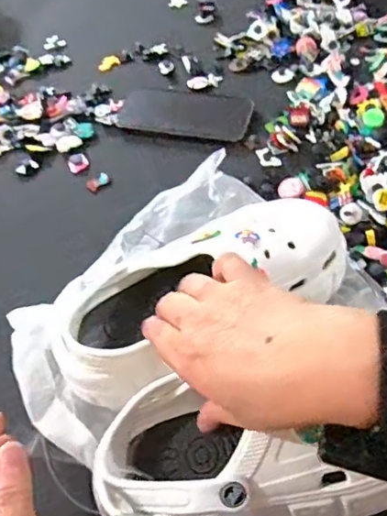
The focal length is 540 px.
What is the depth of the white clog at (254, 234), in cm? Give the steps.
Edges: (59, 368), (338, 224)
Physical span across the view ≈ 25.0 cm
Span in pixels = √((338 − 59)² + (368 − 224)²) = 314 px
Depth = focal length × physical span / span in pixels = 540 × 25.0 / 314 = 43.0 cm
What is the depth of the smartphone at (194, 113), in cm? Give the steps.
Edges: (121, 105), (250, 122)
Physical span across the view ≈ 16.2 cm
Span in pixels = √((250 − 121)² + (122 − 105)²) = 130 px
Depth = focal length × physical span / span in pixels = 540 × 16.2 / 130 = 67.3 cm
